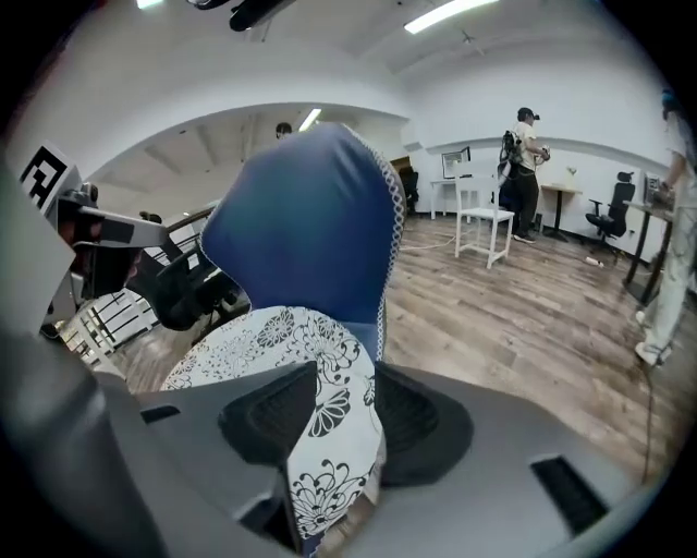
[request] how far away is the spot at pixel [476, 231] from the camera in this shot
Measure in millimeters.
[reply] 1886 millimeters or so.
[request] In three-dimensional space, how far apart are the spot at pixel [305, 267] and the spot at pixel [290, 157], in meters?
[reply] My estimate is 0.205 meters.
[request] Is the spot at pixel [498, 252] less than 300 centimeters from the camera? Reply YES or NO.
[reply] YES
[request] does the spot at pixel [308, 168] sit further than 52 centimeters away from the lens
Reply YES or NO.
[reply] NO
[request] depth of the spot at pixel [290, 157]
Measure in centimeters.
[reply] It's 24.4 centimeters away.
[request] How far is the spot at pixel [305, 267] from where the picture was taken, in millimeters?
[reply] It's 289 millimeters away.
